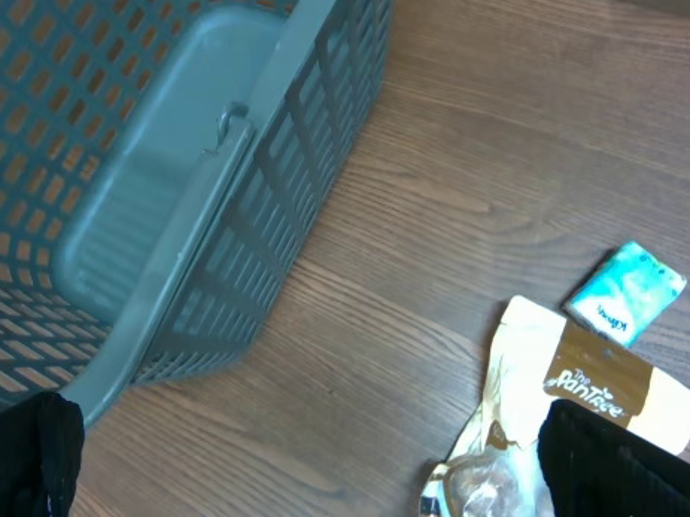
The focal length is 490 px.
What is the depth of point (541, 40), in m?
0.48
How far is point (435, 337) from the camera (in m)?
0.42
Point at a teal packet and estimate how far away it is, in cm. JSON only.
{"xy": [634, 286], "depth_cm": 37.7}
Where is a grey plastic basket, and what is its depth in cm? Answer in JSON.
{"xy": [93, 130], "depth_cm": 47.2}
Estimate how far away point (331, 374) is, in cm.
43.2
